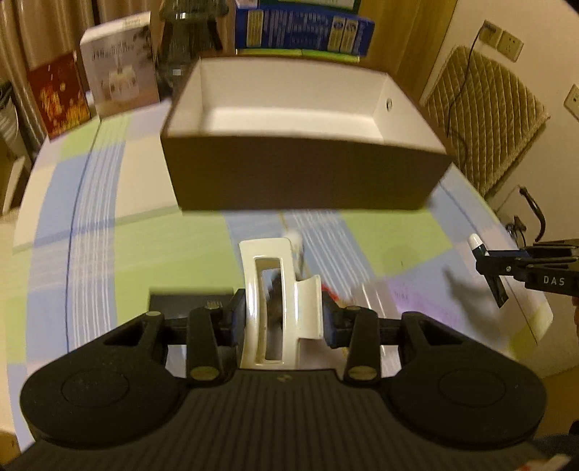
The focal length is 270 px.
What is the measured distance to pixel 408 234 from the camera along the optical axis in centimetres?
34.6

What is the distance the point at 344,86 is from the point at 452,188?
274 millimetres

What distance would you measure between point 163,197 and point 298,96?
301 millimetres

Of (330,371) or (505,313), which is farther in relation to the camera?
(505,313)

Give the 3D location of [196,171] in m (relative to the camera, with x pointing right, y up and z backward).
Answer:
(-0.094, 0.064, -0.272)

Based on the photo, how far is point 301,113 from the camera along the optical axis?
47.9 centimetres

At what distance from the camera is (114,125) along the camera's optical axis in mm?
417

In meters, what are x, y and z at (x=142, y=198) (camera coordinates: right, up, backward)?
(-0.195, 0.045, -0.332)

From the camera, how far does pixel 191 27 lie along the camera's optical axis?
0.352m

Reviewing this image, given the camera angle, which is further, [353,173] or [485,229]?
[485,229]

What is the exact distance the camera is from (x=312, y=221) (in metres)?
0.343

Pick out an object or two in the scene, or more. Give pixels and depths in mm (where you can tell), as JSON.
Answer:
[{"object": "white hair clip", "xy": [280, 300]}, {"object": "carton", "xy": [304, 28], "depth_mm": 413}, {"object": "open box", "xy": [304, 174], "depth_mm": 292}, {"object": "tablecloth", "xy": [97, 225], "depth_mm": 299}]

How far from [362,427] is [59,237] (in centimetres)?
40.4

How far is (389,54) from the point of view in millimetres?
728

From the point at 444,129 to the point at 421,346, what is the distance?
3.351 ft

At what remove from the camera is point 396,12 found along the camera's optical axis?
1.916ft

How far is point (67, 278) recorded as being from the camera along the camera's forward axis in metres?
0.251
